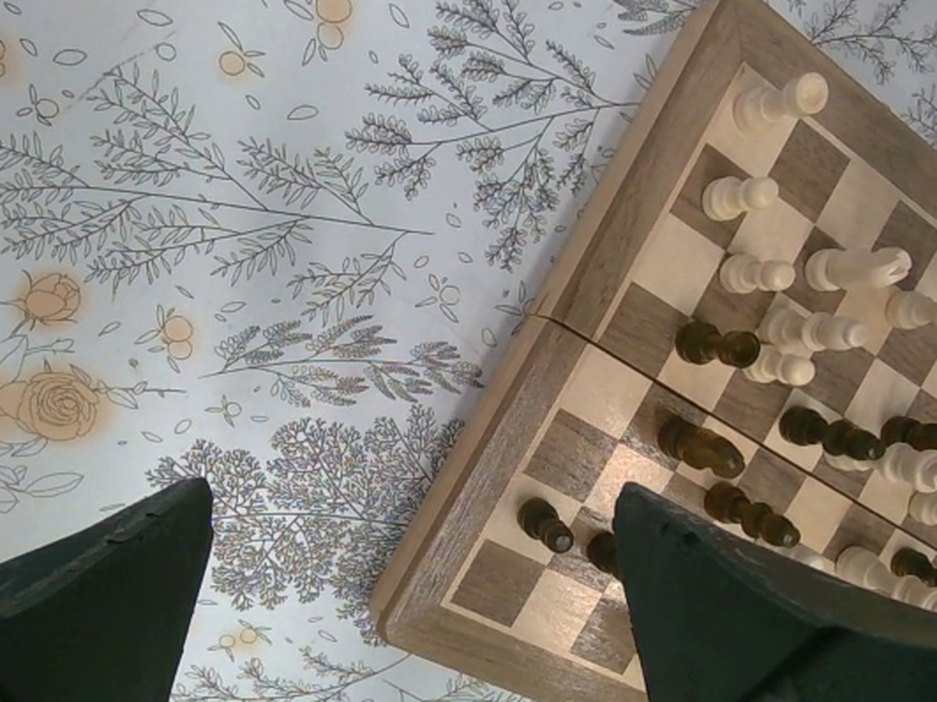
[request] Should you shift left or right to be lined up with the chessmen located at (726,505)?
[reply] Right, no doubt.
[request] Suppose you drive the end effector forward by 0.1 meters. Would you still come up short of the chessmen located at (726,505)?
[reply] no
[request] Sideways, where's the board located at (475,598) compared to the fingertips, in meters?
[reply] 0.025 meters right, approximately.
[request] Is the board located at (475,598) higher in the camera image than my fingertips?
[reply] No.
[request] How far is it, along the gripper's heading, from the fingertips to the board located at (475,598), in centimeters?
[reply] 4.0 centimeters forward.
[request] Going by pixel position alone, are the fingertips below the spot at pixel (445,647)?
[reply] No.
